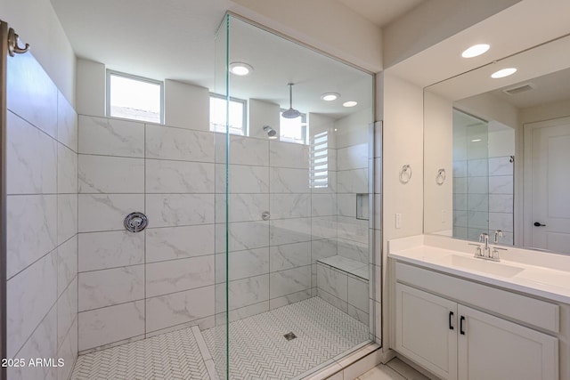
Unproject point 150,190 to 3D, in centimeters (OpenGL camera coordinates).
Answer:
(-123, 0, -214)

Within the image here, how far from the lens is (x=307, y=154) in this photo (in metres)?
2.55

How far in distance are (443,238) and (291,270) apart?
151 centimetres

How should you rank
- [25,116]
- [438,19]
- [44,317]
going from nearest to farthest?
[25,116] → [44,317] → [438,19]

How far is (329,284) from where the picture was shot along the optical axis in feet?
8.44

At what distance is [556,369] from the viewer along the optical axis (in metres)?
1.14

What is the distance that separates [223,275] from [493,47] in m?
2.43

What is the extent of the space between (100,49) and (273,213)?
1979 mm

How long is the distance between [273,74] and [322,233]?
173cm

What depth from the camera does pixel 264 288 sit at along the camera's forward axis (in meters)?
2.45

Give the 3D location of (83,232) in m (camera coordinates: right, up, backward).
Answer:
(-1.63, -0.34, -1.89)

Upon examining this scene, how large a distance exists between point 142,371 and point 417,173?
2.73m

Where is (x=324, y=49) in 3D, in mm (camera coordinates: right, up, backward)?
(281, 997, -1660)

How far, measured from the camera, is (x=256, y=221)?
7.86ft

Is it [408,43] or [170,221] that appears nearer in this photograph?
[408,43]

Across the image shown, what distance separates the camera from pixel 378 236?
1.94 metres

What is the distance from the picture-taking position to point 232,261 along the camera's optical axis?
2139 mm

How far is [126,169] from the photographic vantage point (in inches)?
80.6

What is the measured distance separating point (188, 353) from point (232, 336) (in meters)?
0.37

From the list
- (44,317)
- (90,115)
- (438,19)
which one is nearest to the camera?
(44,317)

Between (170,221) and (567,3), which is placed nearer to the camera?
(567,3)

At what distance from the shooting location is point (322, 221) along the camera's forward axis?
269 centimetres

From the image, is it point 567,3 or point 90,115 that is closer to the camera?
point 567,3
